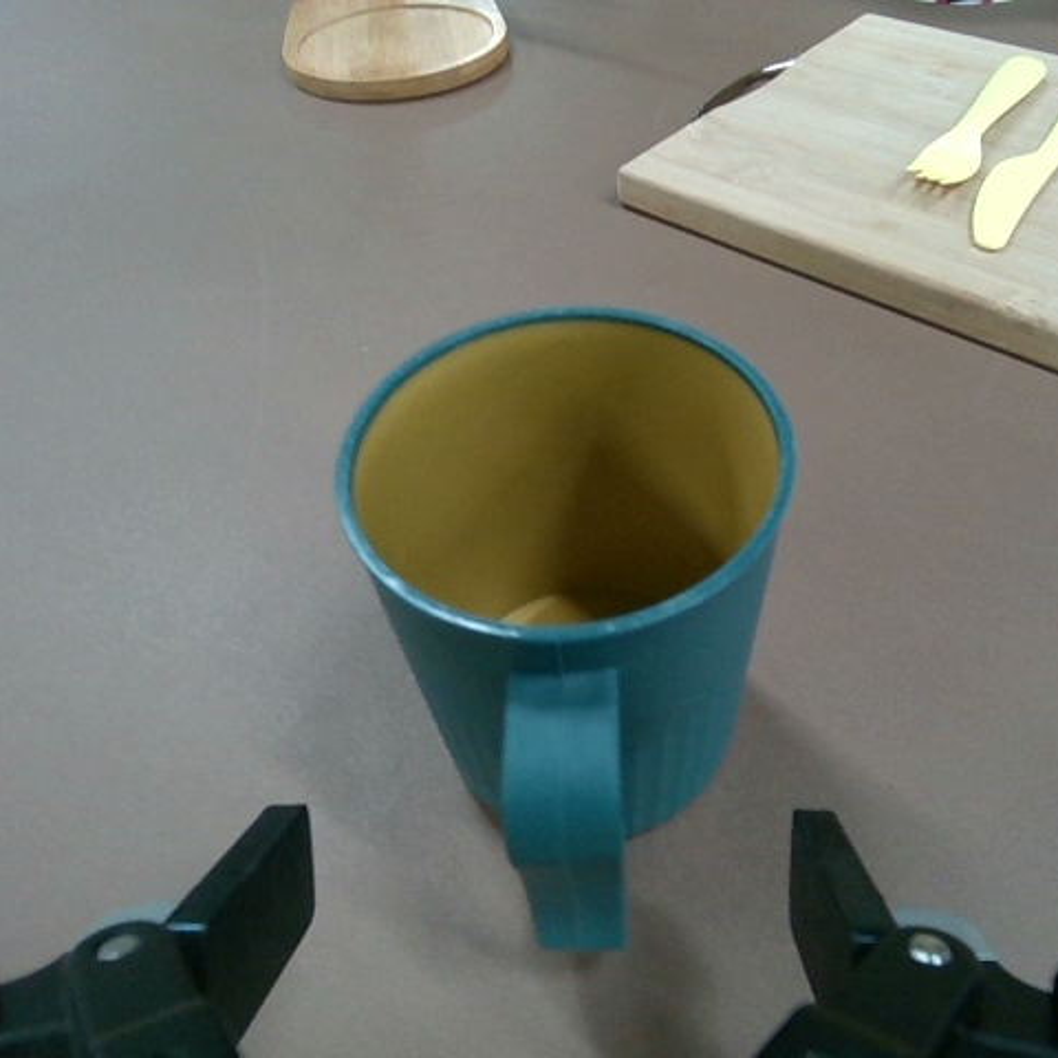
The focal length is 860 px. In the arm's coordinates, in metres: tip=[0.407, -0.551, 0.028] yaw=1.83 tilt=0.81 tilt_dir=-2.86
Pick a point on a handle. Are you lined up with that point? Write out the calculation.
Handle: pixel (565, 803)
Going straight down, the gripper lands at: (550, 861)
Error right in the picture ≈ 0.006 m
Error up in the picture ≈ -0.007 m, after correcting for the viewing angle (in raw pixels, the point is above the landing spot)
Picture right, in the arm's axes = (cos(yaw), sin(yaw)) = (cos(1.83), sin(1.83)) = (-0.256, 0.967)
Picture up, in the arm's axes = (-sin(yaw), cos(yaw)) = (-0.967, -0.256)
Move = error right · picture right + error up · picture up = 0.006 · (-0.256, 0.967) + (-0.007) · (-0.967, -0.256) = (0.005, 0.008) m
Target = tip + move = (0.407, -0.551) + (0.005, 0.008) = (0.412, -0.543) m
Length of the move = √(0.005² + 0.008²) = 0.009 m
Lined up (within 0.02 m)? 0.009 < 0.02, so yes
